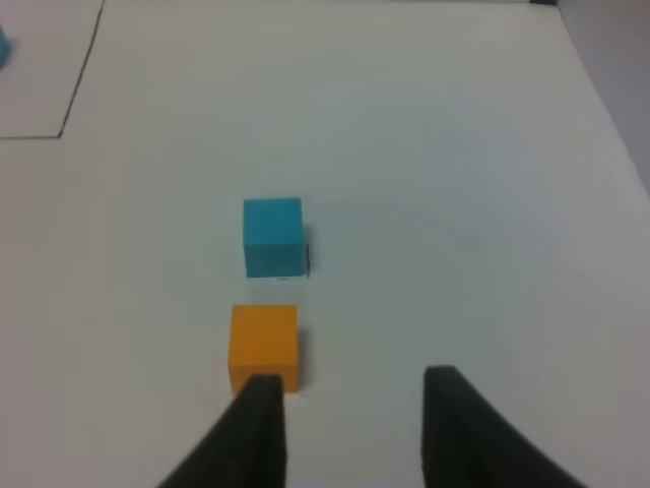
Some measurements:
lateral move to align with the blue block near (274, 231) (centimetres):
left: 3.6
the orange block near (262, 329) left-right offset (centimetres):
left: 3.9
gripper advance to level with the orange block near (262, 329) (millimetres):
216
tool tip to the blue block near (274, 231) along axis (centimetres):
28.0
